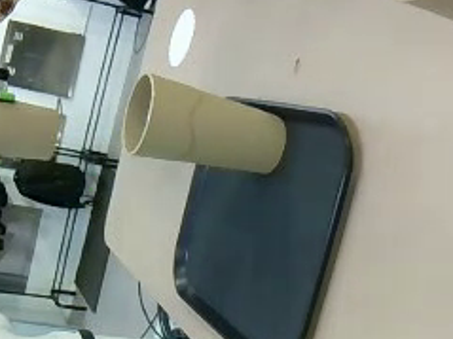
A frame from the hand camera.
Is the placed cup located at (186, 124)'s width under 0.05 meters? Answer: Nope
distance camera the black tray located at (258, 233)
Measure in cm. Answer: It's roughly 74.5 centimeters from the lens.
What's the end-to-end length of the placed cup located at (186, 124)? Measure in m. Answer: It's about 0.174 meters long.
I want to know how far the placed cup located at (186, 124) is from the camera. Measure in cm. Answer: Estimated at 66.1 centimeters.
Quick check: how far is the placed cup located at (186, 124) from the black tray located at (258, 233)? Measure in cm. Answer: Best guess: 15.6 centimeters.
